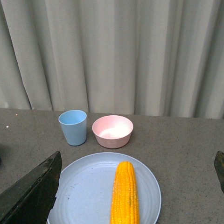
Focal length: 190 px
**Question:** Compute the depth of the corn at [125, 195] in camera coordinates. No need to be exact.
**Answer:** 34 cm

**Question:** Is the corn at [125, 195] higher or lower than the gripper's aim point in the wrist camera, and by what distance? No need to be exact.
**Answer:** 23 cm down

